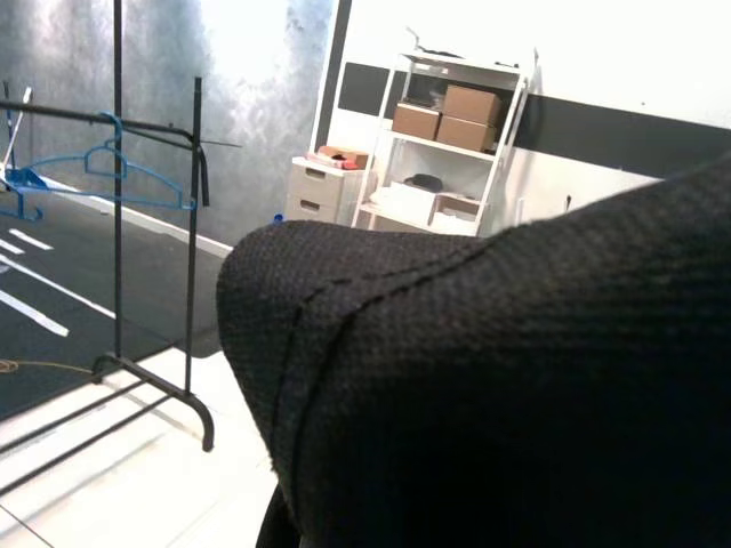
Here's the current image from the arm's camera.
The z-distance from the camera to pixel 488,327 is 7 cm.
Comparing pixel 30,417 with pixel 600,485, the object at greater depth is pixel 30,417.
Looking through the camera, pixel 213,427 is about 126 cm away.
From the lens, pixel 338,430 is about 8 cm away.
